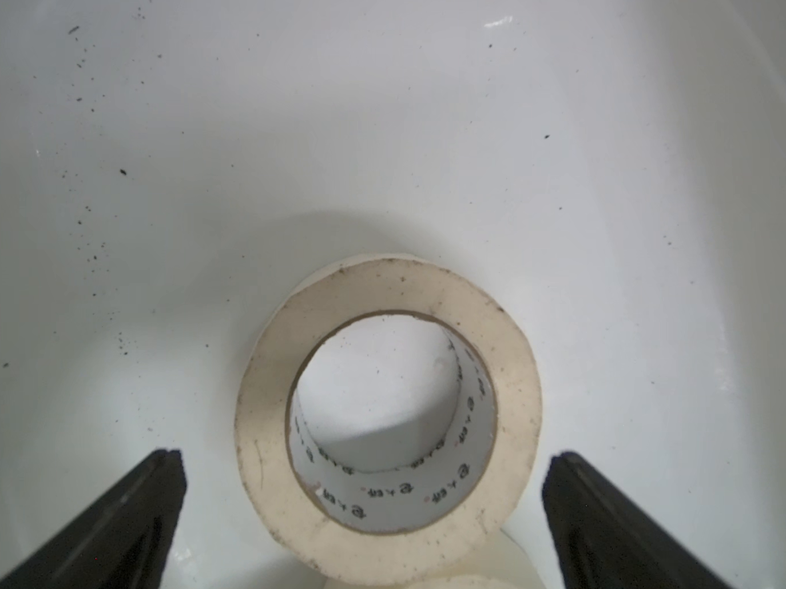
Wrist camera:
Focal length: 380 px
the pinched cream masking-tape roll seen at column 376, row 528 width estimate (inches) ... 4.5
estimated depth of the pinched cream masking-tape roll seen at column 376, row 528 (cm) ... 14.5
